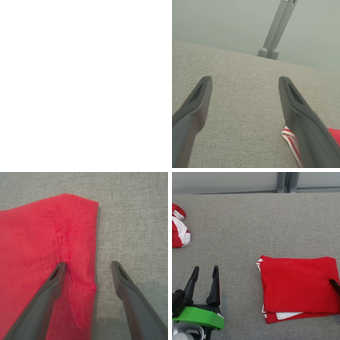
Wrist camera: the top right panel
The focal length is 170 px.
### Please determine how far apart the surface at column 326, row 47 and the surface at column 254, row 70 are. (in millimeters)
577

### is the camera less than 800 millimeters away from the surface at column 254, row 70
Yes.

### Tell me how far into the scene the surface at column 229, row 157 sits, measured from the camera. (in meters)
0.212

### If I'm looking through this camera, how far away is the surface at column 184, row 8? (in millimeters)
569

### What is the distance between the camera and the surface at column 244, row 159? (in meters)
0.218

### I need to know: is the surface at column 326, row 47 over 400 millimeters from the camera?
Yes.

